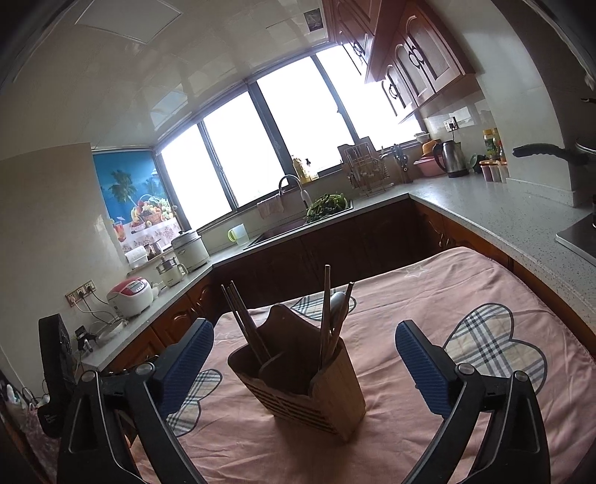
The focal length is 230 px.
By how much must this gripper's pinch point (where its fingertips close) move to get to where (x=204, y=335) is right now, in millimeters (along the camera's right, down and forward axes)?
(-50, 3, -27)

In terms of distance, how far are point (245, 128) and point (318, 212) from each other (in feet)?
3.990

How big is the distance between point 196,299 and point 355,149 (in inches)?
60.11

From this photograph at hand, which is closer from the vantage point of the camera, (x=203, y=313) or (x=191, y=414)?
(x=191, y=414)

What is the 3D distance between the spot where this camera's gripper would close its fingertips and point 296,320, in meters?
0.130

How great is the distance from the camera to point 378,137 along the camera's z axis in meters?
1.765

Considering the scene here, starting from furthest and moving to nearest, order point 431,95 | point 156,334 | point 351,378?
1. point 156,334
2. point 431,95
3. point 351,378

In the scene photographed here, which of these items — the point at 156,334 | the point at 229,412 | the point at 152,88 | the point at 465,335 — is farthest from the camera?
the point at 152,88

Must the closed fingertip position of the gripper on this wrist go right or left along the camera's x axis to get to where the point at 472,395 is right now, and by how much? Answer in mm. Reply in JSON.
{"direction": "right", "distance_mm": 56}

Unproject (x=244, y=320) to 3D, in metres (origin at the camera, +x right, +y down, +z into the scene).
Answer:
(-0.084, 0.093, 0.313)

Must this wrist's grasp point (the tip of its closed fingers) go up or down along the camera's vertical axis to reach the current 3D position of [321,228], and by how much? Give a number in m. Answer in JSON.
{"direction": "up", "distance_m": 0.197}

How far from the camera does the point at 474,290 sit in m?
0.354

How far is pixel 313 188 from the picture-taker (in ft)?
5.980

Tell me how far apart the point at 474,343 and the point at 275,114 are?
224.5 centimetres

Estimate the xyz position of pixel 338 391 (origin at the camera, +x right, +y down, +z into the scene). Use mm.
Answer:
(38, 145, 212)

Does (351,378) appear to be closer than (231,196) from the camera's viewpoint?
Yes

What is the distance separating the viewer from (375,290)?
54.3 centimetres

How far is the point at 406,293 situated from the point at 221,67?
2088 millimetres

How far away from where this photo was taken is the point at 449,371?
0.217 feet

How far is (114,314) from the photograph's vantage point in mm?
1092

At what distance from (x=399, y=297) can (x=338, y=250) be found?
946mm

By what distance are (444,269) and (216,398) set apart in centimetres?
58.5

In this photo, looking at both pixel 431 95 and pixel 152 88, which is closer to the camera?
pixel 431 95

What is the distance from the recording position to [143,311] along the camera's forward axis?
115.0 cm

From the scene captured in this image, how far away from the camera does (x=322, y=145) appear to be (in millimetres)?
1898

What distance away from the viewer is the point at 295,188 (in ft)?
6.071

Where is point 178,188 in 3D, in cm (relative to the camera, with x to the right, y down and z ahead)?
(-142.6, -76.7, 229.2)
